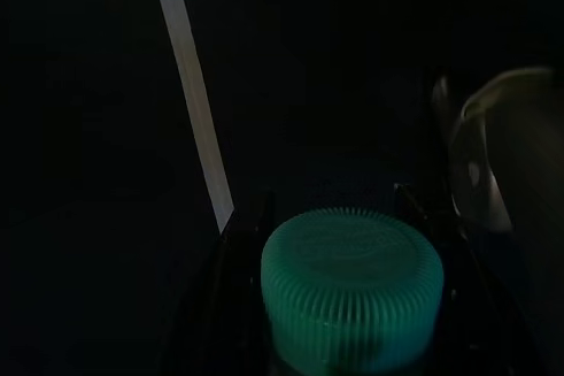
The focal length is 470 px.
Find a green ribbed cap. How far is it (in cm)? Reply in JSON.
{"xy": [352, 278], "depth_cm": 6.7}
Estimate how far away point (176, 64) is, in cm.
61.7
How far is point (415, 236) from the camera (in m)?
0.08
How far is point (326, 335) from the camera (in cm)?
6.3
